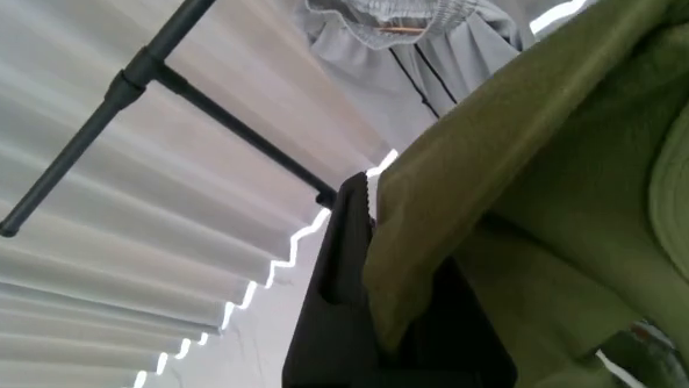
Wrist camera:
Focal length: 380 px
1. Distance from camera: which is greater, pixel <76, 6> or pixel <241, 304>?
pixel <241, 304>
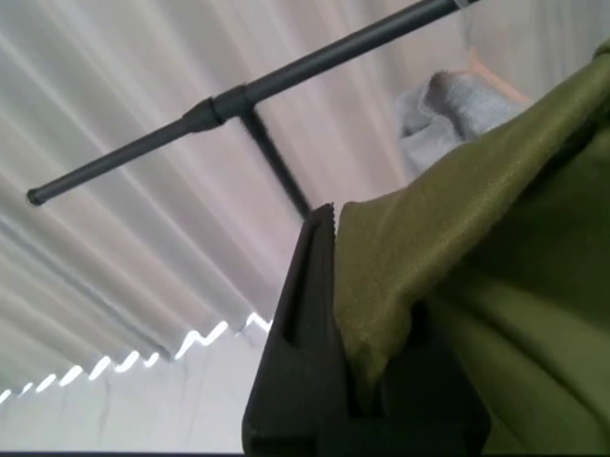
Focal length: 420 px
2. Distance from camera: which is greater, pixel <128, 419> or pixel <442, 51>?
pixel <128, 419>
